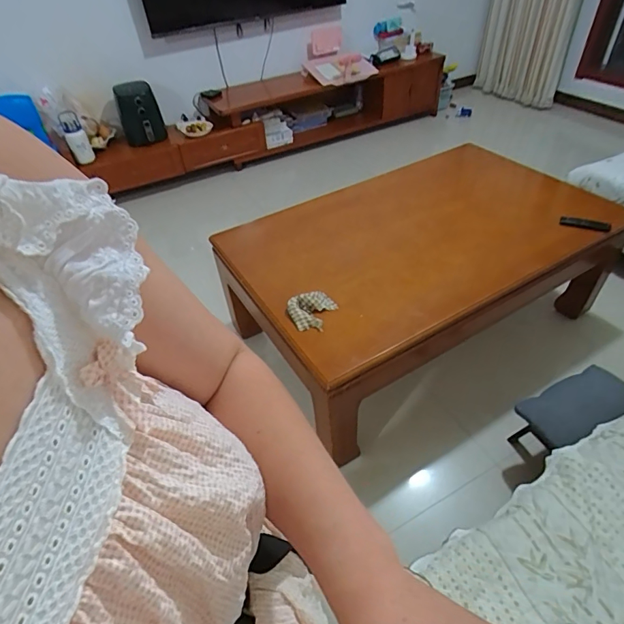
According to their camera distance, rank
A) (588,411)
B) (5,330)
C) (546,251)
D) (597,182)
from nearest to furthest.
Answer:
(5,330), (588,411), (546,251), (597,182)

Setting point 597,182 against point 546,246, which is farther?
point 597,182

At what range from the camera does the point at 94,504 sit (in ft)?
0.61

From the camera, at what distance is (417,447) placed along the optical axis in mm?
1520

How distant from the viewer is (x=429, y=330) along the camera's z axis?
1.14m

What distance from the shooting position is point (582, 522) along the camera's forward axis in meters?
0.84

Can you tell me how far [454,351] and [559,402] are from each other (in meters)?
0.65

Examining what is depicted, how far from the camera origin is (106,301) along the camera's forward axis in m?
0.20

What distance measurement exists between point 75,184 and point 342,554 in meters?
0.24

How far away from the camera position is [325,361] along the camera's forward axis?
1.06m

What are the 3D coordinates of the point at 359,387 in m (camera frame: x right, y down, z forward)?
(0.126, 0.202, 1.125)

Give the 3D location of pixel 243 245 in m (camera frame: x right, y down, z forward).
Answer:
(-0.250, -0.243, 1.543)

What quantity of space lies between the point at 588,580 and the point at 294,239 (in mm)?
1197

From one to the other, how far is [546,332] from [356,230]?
1.03 meters

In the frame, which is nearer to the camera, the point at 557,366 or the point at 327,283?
the point at 327,283

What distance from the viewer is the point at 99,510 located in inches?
7.39

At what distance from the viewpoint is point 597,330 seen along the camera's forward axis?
5.785ft

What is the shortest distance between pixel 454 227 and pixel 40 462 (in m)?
1.48

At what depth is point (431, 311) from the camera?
1158 mm

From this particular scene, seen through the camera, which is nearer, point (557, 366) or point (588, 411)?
point (588, 411)

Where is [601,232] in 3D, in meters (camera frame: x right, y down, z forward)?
(0.938, -0.257, 1.369)

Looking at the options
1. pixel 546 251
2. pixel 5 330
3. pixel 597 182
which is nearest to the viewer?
pixel 5 330

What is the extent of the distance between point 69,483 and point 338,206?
152.5 cm
